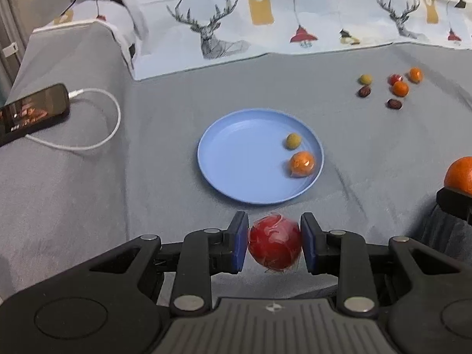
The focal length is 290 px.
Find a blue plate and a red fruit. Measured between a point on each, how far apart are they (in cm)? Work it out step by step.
Blue plate: pixel (244, 156), depth ≈ 47.2 cm
Red fruit: pixel (274, 239), depth ≈ 13.0 cm
Gap across the image ≈ 5.9 cm
Depth gap = 47.2 − 13.0 = 34.2 cm
Distance = √(gap across the image² + depth gap²) = √(5.9² + 34.2²) = 34.7 cm
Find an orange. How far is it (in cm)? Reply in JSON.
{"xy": [467, 174], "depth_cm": 16.4}
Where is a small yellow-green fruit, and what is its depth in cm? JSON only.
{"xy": [294, 139], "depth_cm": 48.5}
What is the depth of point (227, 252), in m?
0.098
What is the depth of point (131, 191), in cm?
40.6
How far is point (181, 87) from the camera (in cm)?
59.5
